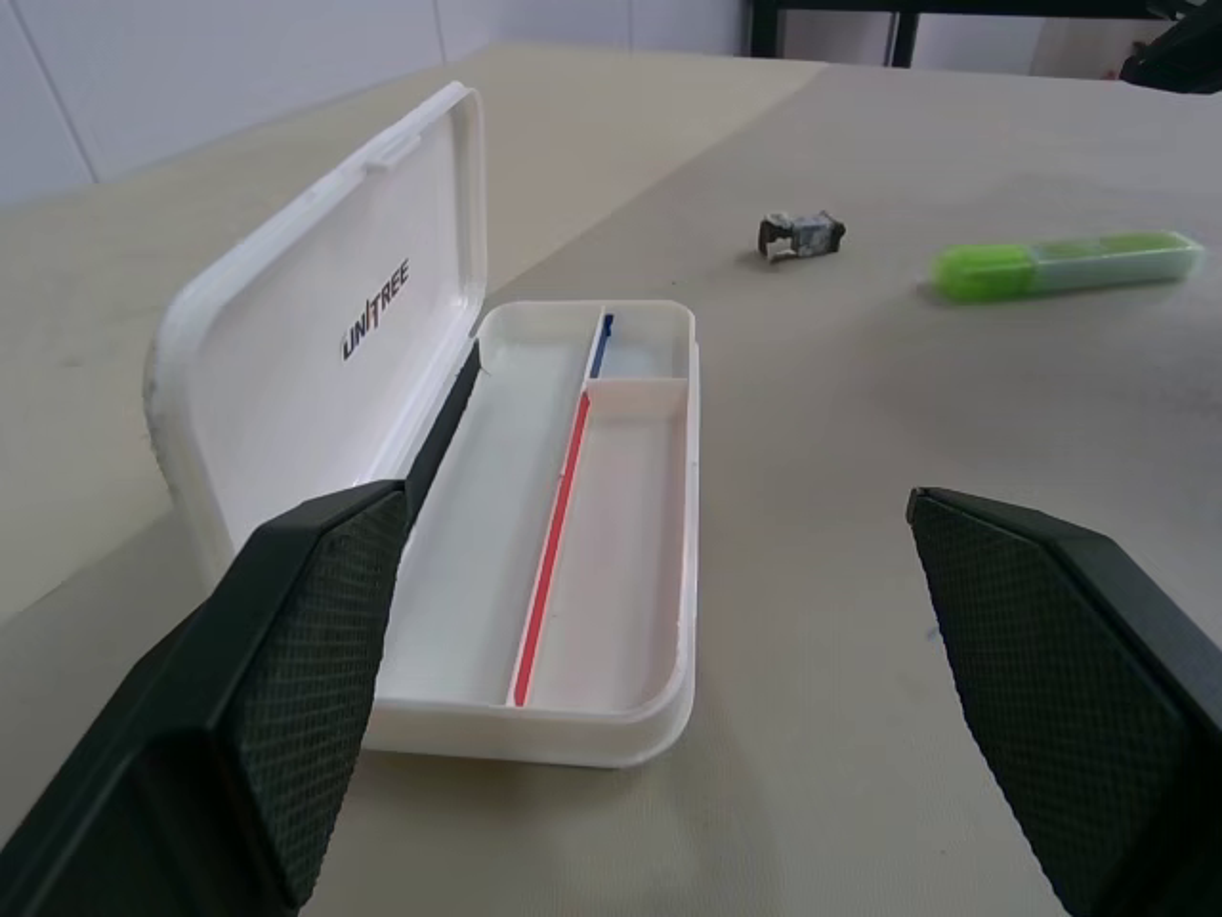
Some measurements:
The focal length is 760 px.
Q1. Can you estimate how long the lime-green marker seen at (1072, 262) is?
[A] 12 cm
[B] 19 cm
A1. A

